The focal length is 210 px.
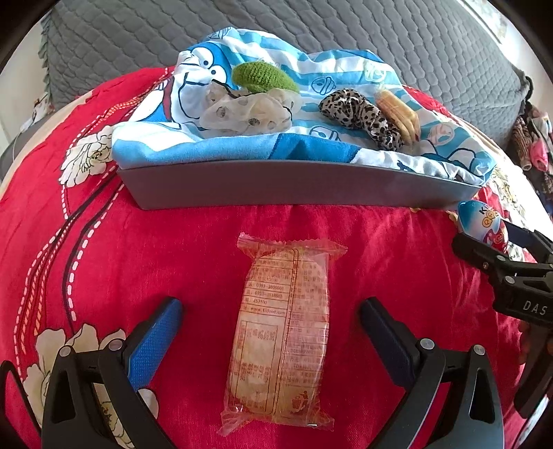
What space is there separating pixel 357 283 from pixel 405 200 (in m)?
0.08

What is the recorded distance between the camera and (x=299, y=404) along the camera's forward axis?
64mm

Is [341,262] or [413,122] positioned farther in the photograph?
[413,122]

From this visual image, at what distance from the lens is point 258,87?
13.6cm

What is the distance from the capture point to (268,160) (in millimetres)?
107

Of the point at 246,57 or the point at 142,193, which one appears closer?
the point at 142,193

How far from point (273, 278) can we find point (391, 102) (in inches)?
8.70

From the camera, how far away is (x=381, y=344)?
7.9 centimetres

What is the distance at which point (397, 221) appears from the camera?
138 mm

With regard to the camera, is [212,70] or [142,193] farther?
[212,70]

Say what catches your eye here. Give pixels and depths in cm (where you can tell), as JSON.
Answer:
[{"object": "grey tray", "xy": [297, 188], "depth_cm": 12.7}, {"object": "blue cartoon towel", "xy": [311, 152], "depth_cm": 11.0}, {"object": "clear-wrapped biscuit pack", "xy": [282, 331]}, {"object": "leopard scrunchie", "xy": [359, 114], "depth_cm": 16.7}, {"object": "pale scrunchie", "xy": [245, 114], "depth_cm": 12.8}]

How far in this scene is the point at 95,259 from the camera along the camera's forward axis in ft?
0.34

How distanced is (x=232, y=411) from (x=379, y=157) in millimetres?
158

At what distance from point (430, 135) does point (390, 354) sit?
0.22 m

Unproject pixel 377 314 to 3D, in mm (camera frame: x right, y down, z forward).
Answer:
(49, 36, 87)

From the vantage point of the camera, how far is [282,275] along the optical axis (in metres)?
0.09

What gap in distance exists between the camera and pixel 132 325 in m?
0.09

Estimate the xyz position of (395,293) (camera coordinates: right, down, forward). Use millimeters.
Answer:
(72, 33, 108)
